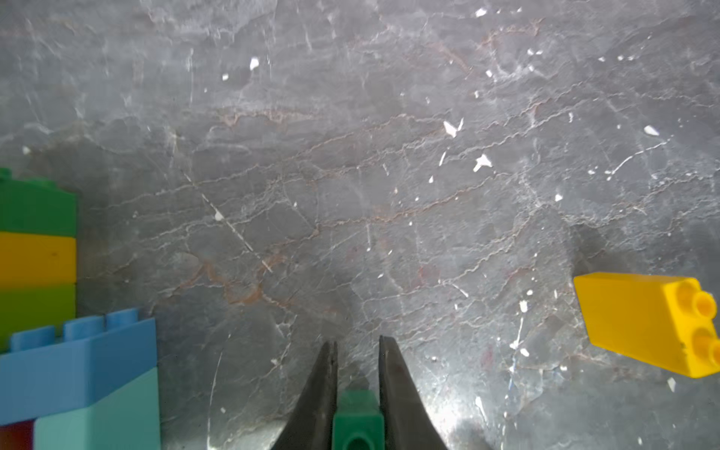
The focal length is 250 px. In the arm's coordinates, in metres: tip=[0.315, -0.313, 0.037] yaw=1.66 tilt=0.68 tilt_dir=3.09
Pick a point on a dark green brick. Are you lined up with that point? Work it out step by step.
Dark green brick: at (357, 425)
Where the gripper would land, going straight down: (354, 341)
Offset right in the picture ≈ -0.004 m
Offset up in the picture ≈ -0.007 m
Picture right, in the arm's axes = (cos(yaw), sin(yaw)) = (cos(1.66), sin(1.66)) = (-0.089, 0.996)
Picture up, in the arm's axes = (-sin(yaw), cos(yaw)) = (-0.996, -0.089)
Move = offset right * picture right + offset up * picture up = -0.004 * (-0.089, 0.996) + (-0.007) * (-0.996, -0.089) = (0.007, -0.003) m
New position = tip + move = (0.315, -0.313) + (0.007, -0.003) = (0.322, -0.316) m
Distance to move = sqrt(0.007^2 + (-0.003)^2) = 0.008 m
Lined up (within 0.02 m)? 0.008 < 0.02, so yes
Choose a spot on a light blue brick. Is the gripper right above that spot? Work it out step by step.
Light blue brick: at (105, 413)
Where the gripper would land, going straight down: (354, 341)
Offset right in the picture ≈ -0.085 m
Offset up in the picture ≈ -0.014 m
Picture right, in the arm's axes = (cos(yaw), sin(yaw)) = (cos(1.66), sin(1.66)) = (-0.089, 0.996)
Picture up, in the arm's axes = (-sin(yaw), cos(yaw)) = (-0.996, -0.089)
Move = offset right * picture right + offset up * picture up = -0.085 * (-0.089, 0.996) + (-0.014) * (-0.996, -0.089) = (0.022, -0.083) m
New position = tip + move = (0.315, -0.313) + (0.022, -0.083) = (0.337, -0.396) m
Distance to move = sqrt(0.022^2 + (-0.083)^2) = 0.086 m
Lined up (within 0.02 m)? 0.086 >= 0.02, so no
